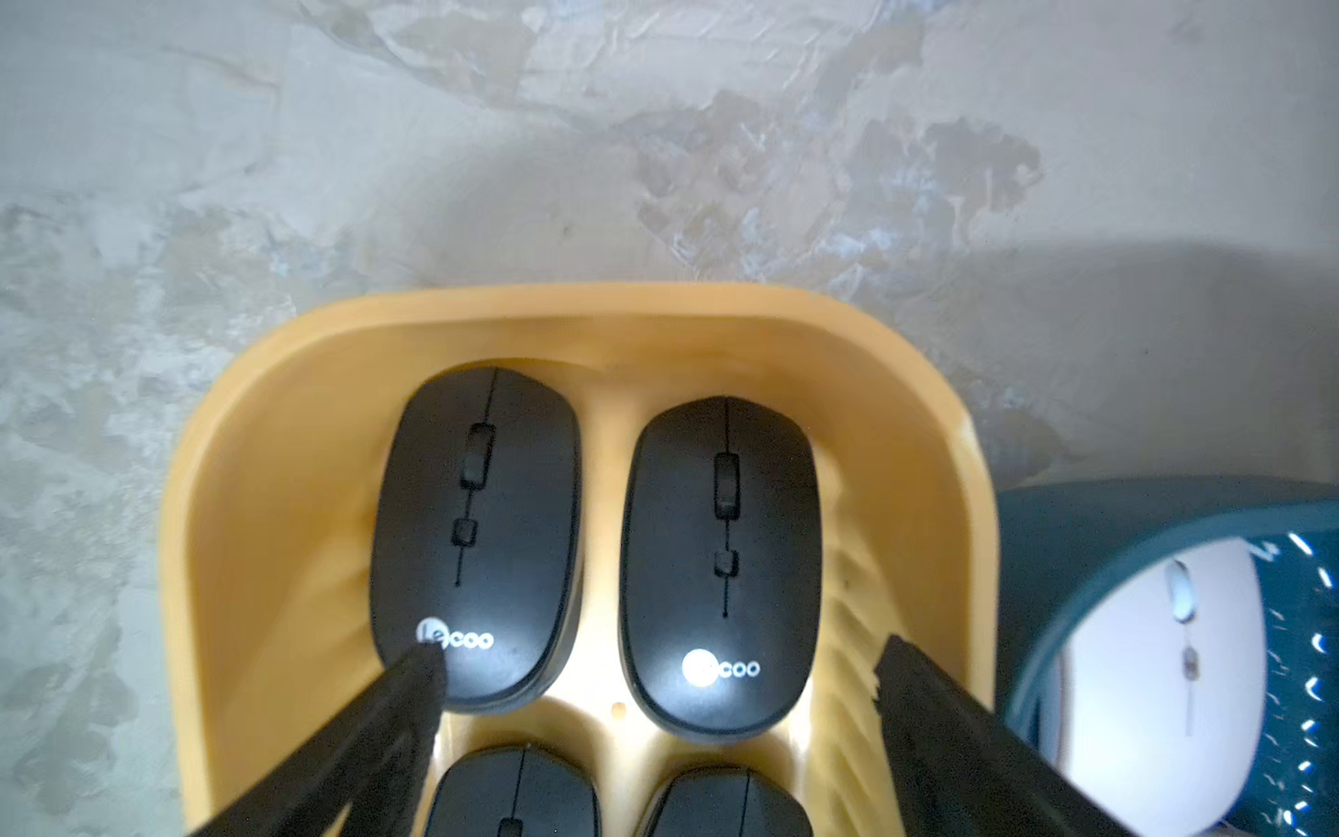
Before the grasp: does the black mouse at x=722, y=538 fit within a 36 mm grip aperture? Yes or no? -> no
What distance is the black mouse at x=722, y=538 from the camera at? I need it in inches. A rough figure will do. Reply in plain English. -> Along the camera's viewing axis, the black mouse at x=722, y=538 is 5 in out.
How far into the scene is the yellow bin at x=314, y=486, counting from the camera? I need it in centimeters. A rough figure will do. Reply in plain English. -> The camera is separated from the yellow bin at x=314, y=486 by 13 cm.
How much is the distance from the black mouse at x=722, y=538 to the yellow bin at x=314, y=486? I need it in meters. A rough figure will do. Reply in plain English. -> The actual distance between the black mouse at x=722, y=538 and the yellow bin at x=314, y=486 is close to 0.11 m.
